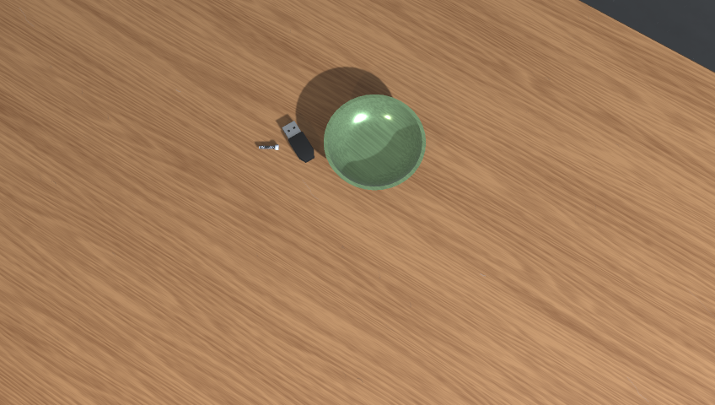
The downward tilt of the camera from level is 73 deg.
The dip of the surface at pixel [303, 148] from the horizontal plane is 0 deg.
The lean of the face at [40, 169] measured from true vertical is 90 deg.
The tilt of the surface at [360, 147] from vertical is 90 deg.
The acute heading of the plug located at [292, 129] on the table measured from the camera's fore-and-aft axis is 30 deg.
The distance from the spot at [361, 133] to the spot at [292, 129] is 5.8 centimetres.
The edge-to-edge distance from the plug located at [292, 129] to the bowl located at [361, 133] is 1.6 centimetres.
